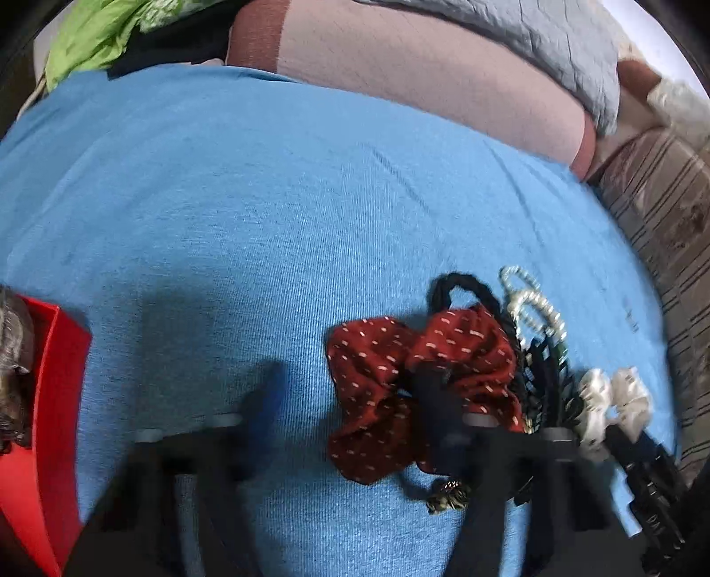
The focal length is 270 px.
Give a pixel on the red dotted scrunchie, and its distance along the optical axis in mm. (399, 368), 110 mm
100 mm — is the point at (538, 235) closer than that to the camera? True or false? false
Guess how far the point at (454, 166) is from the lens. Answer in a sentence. I'd estimate 257 mm.
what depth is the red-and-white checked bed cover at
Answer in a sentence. I don't see the red-and-white checked bed cover anywhere in the frame.
